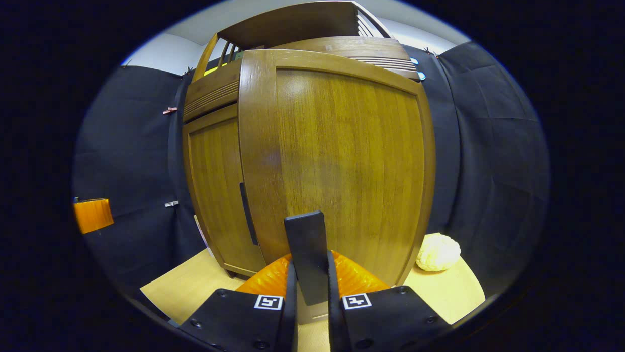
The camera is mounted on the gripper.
Input: what's the real distance point (x=229, y=235) to point (x=227, y=265)
Measure in cm. Return JSON.
Output: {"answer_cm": 18.0}
Input: Any idea how far point (x=380, y=98) is from point (x=229, y=127) (cm)? Return JSON.
Output: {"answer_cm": 26.9}
Input: Looking at this photo, is point (x=227, y=265) or point (x=229, y=235) farther from where the picture was taken? Return JSON.
Output: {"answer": "point (x=227, y=265)"}
